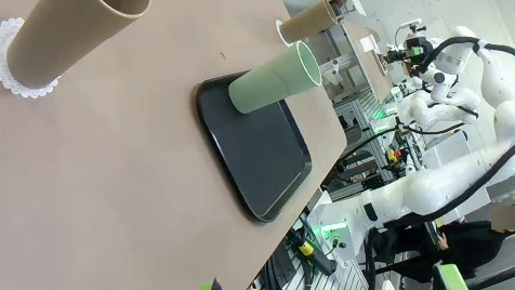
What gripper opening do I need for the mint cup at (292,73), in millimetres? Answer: 70 millimetres
